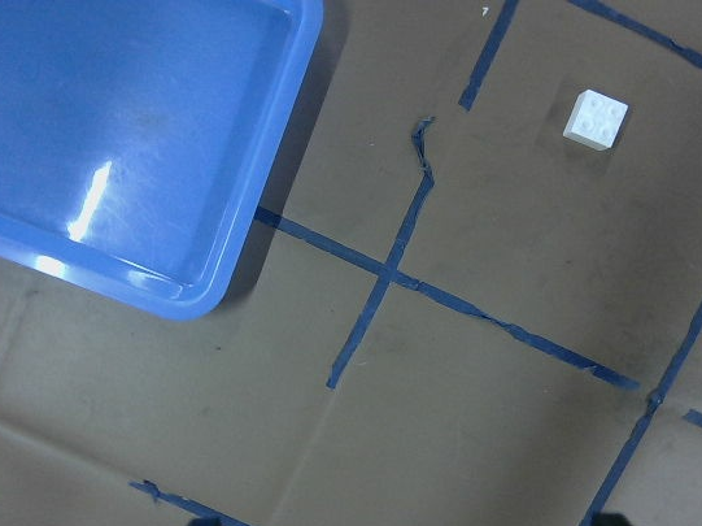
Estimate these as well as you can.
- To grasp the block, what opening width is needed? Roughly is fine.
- 35 millimetres
